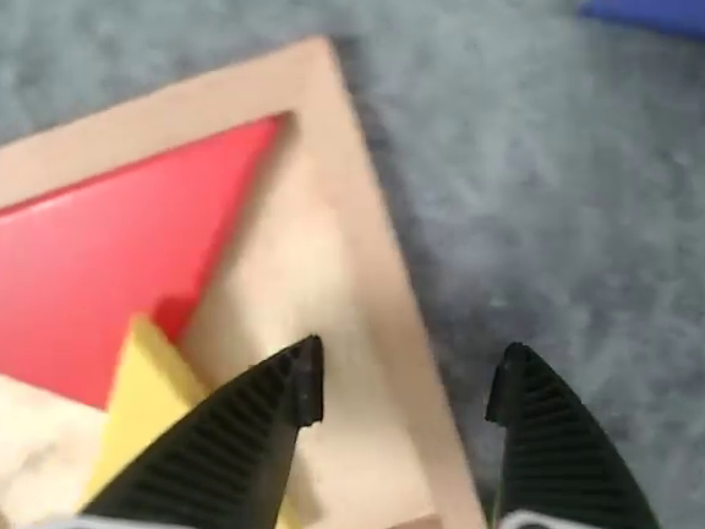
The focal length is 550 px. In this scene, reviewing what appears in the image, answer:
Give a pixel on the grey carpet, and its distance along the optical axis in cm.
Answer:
(507, 156), 11.1 cm

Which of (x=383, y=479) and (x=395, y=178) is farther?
(x=383, y=479)

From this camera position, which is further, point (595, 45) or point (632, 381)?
point (632, 381)

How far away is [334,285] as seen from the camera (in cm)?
12.0

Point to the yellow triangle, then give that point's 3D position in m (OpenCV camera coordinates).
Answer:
(140, 403), at (-0.043, 0.028, 0.112)

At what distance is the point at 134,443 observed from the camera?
4.55 inches

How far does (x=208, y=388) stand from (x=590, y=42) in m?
0.108

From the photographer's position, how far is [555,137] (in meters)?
0.110

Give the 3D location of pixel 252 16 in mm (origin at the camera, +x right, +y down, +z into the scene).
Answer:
(-18, -45, 102)

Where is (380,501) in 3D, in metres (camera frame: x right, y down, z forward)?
(0.007, 0.059, 0.138)

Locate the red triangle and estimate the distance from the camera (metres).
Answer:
(91,267), 0.110 metres

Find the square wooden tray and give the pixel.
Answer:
(365,218)

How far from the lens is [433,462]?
0.127m

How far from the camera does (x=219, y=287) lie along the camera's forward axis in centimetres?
11.9

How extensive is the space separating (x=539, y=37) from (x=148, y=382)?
10.1 centimetres

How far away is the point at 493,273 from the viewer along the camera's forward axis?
0.390 ft

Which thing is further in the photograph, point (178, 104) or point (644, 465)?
point (644, 465)

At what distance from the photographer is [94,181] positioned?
10.5 cm

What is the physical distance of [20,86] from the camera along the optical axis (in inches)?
4.11

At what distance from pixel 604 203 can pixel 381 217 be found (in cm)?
4.7

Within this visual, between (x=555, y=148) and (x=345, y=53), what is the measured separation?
0.150 feet

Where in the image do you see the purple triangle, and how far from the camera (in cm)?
[676, 5], 9.6 cm
